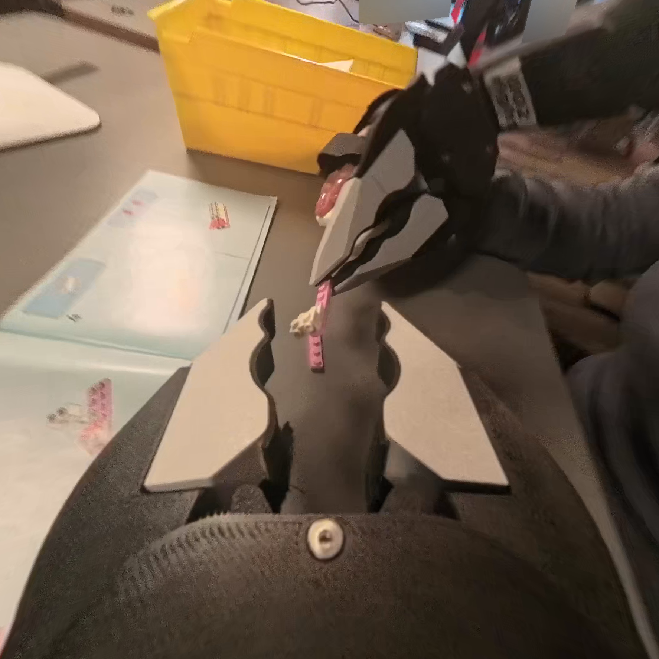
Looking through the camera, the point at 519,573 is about 4.6 cm away.
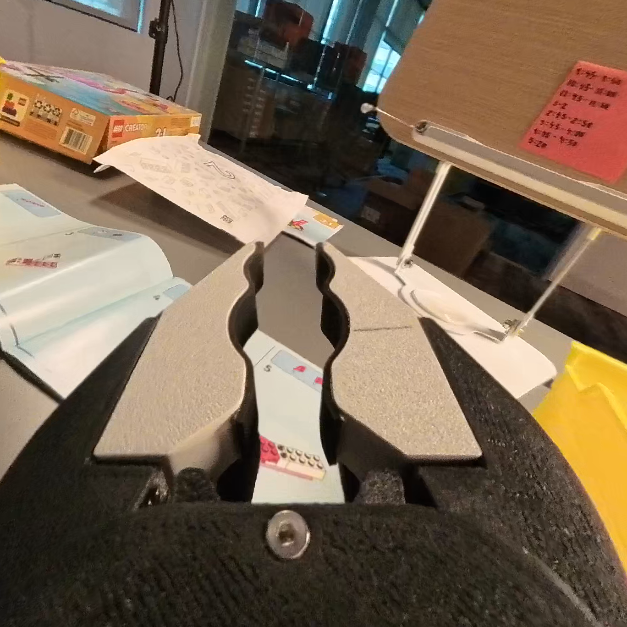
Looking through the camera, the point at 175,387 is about 7.6 cm away.
